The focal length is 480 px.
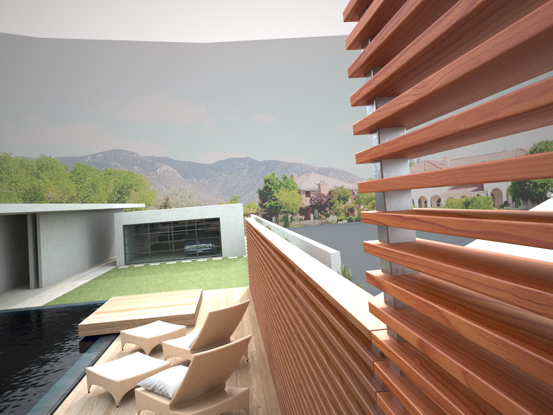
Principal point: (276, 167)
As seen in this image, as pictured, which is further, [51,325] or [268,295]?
[51,325]

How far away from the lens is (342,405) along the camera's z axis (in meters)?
1.88

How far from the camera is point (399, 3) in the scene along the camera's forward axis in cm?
110

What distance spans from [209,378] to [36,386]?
2.97 m

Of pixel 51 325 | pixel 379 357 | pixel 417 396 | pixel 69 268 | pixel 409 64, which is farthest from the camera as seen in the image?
pixel 69 268

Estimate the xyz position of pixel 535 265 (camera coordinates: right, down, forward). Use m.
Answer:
(0.43, 0.16, 0.78)

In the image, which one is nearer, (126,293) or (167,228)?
(126,293)

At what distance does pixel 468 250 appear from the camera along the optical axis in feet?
3.32

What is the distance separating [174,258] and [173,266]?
2.30 metres

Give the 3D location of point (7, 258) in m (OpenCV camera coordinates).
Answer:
(-10.89, 3.69, 19.34)

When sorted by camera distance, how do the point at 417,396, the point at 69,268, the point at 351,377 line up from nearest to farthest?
the point at 417,396
the point at 351,377
the point at 69,268

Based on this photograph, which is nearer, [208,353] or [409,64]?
[409,64]

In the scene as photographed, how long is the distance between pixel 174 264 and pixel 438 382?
2396 cm

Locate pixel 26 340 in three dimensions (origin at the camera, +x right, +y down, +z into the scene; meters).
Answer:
(-4.44, 3.07, 8.46)

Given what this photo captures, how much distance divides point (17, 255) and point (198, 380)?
18.8m

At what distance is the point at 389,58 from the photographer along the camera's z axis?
1.24 meters

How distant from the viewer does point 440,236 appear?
3211 centimetres

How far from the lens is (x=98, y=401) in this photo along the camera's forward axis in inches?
215

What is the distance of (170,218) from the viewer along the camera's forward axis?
2551cm

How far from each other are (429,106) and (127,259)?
26.1 m

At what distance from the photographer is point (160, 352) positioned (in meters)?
7.16

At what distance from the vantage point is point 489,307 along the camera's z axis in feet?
2.85

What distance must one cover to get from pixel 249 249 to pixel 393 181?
9.47m
